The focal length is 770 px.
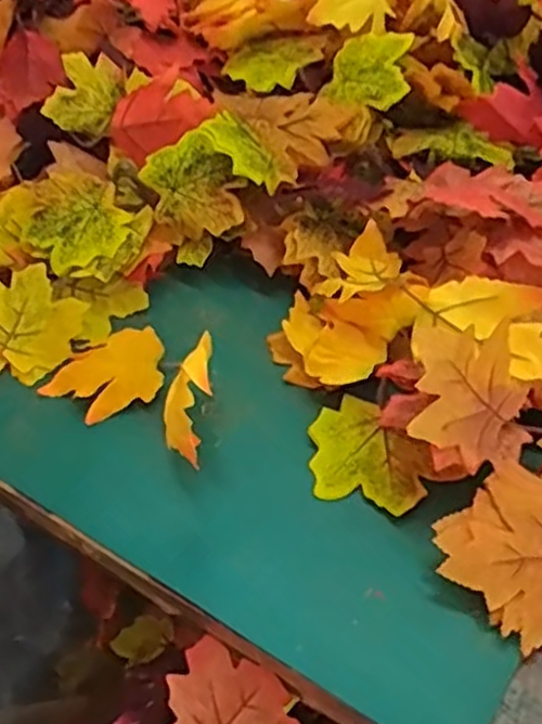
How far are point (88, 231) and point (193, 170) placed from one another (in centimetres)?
9.2

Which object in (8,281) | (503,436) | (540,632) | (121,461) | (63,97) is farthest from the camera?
(63,97)

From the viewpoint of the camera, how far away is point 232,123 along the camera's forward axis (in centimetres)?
58.8

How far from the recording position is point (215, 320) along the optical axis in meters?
0.584

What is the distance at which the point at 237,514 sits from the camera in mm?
469

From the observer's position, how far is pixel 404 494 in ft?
1.560

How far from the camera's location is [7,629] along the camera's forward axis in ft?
2.955

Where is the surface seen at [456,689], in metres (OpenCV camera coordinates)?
(0.095, 0.170, 0.402)

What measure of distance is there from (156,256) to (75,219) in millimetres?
69

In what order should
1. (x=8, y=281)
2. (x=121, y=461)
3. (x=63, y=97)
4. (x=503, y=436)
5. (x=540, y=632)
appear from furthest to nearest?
(x=63, y=97)
(x=8, y=281)
(x=121, y=461)
(x=503, y=436)
(x=540, y=632)

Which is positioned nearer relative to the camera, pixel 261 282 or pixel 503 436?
pixel 503 436

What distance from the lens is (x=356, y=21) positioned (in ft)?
2.219

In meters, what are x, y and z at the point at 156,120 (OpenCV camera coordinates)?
(-0.097, -0.201, 0.645)

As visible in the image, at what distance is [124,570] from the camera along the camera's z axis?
1.520 ft

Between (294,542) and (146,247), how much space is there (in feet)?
0.843

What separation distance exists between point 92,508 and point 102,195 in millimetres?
250

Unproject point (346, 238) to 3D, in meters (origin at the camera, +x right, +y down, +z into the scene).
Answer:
(0.054, -0.090, 0.584)

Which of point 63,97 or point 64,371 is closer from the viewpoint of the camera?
point 64,371

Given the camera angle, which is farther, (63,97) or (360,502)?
(63,97)

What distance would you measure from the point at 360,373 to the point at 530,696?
0.695 ft

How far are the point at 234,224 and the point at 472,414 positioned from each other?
9.36 inches

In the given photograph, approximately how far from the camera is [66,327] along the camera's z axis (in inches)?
21.96

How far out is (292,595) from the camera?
434 mm
